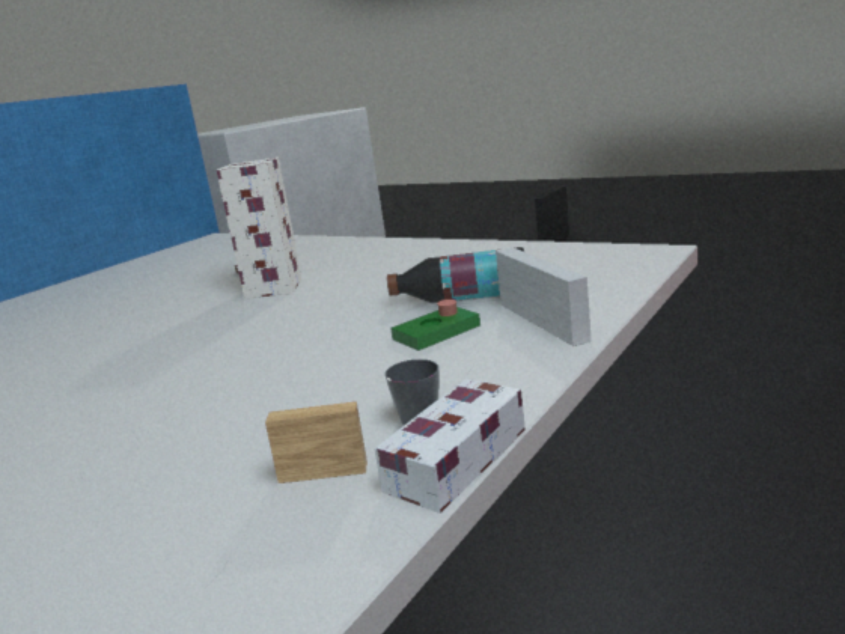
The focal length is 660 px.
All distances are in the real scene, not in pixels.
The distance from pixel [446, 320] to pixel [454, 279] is 9.1 cm.
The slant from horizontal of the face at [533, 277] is 89 degrees.
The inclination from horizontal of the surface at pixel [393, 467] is 90 degrees.
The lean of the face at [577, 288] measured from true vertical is 1 degree.
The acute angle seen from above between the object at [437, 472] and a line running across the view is 53 degrees.
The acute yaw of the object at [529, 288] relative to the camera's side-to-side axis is 70 degrees.
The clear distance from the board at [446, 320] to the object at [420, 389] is 13.3 cm.
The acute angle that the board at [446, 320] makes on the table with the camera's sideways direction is 36 degrees.
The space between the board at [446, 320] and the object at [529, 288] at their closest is 5.1 cm.
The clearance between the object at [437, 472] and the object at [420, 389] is 1.8 cm.
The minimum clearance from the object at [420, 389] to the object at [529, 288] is 17.4 cm.
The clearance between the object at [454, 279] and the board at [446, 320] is 3.6 cm.
